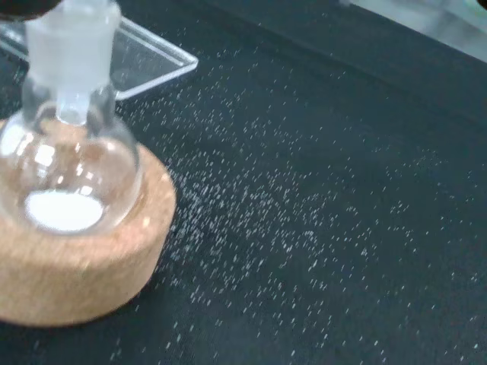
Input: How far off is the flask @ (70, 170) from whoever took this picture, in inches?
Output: approx. 5.9 inches
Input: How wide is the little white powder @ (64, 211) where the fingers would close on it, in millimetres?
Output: approx. 13 millimetres
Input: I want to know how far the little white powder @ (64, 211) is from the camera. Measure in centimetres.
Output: approx. 15.0 centimetres
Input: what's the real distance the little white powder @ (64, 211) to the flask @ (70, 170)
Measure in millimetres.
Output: approx. 13 millimetres
